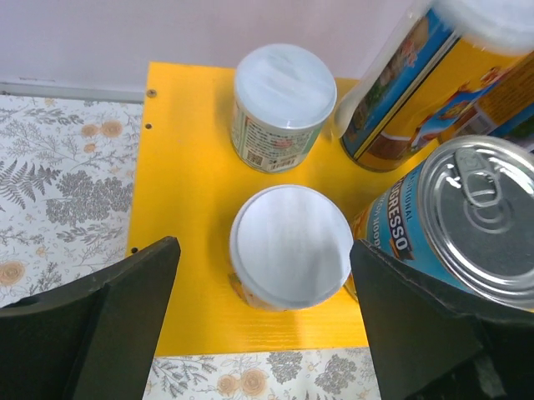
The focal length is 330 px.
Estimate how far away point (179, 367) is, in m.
0.51
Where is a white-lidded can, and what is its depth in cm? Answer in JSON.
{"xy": [284, 87], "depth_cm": 20.8}
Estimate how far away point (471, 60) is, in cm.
16.3
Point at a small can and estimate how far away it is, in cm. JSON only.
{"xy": [455, 220], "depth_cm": 14.9}
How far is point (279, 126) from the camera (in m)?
0.20
